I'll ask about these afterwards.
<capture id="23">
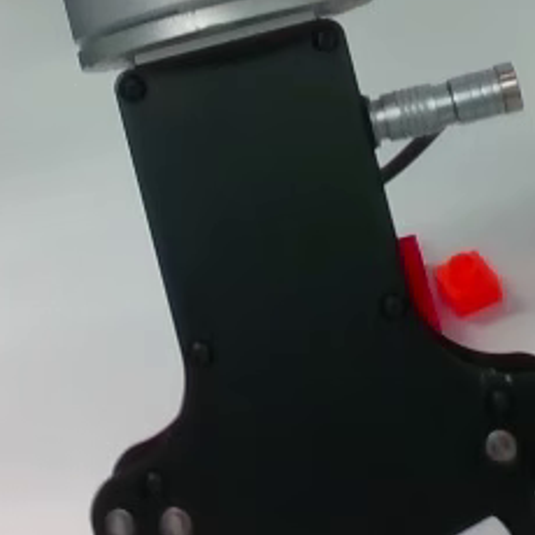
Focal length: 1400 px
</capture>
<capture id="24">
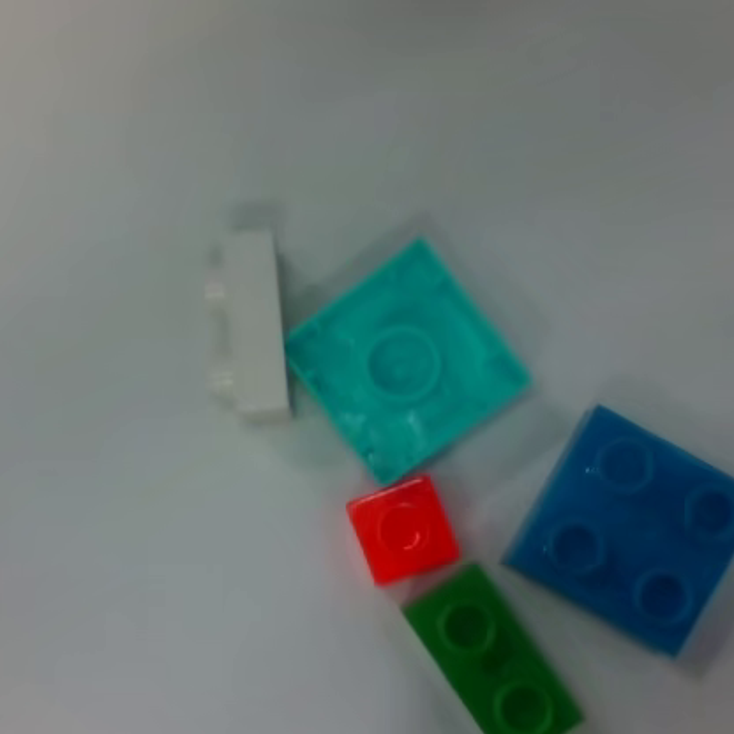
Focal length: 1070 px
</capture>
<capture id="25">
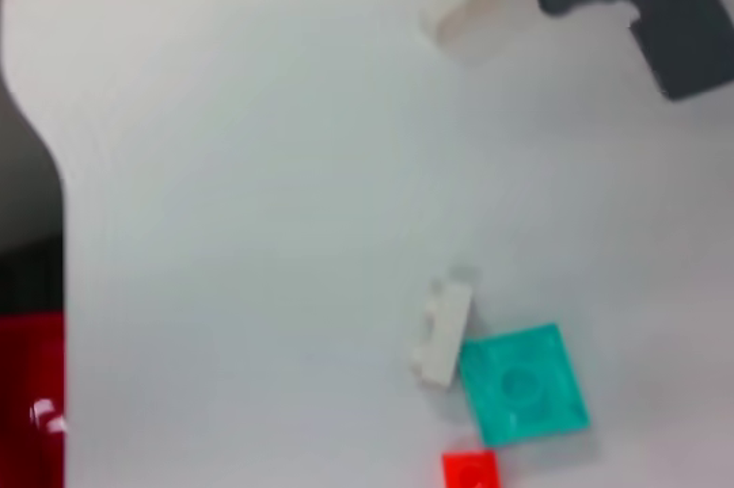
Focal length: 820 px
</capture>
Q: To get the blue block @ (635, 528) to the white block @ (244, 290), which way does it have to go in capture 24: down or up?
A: up
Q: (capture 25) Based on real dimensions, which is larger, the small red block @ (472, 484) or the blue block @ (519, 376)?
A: blue block
